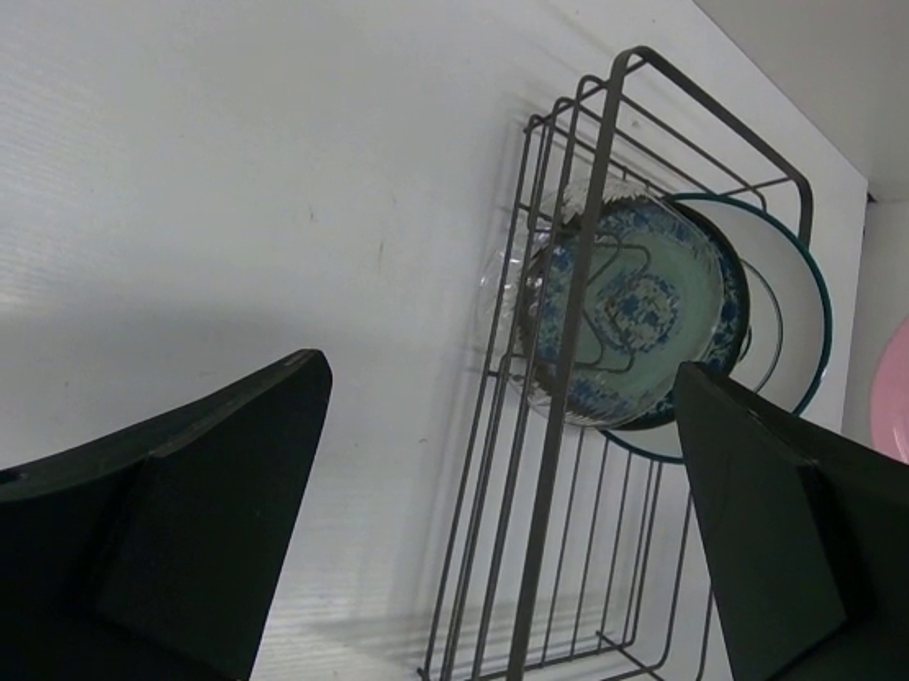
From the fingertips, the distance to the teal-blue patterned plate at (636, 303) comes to 26.5 cm.
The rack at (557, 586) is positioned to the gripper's right.
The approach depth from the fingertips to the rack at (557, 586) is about 5.4 cm.
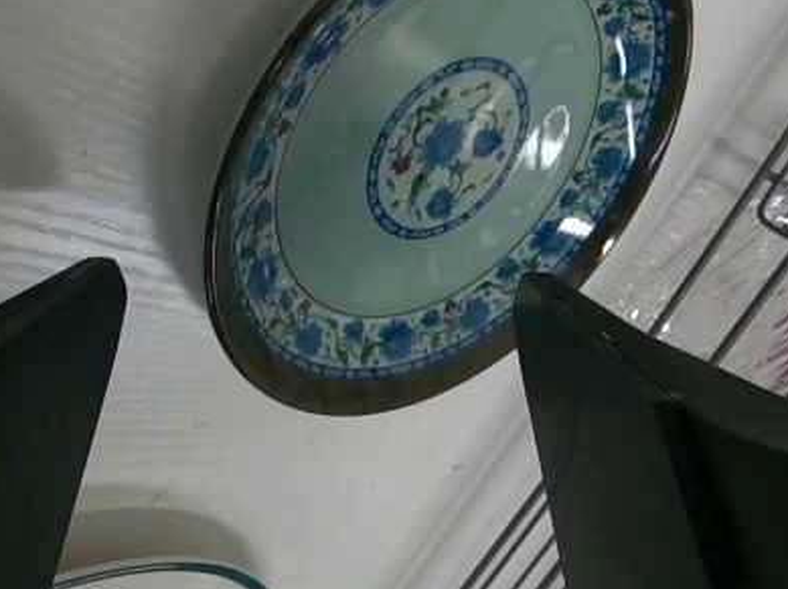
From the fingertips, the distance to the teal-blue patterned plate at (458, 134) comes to 7.6 cm.
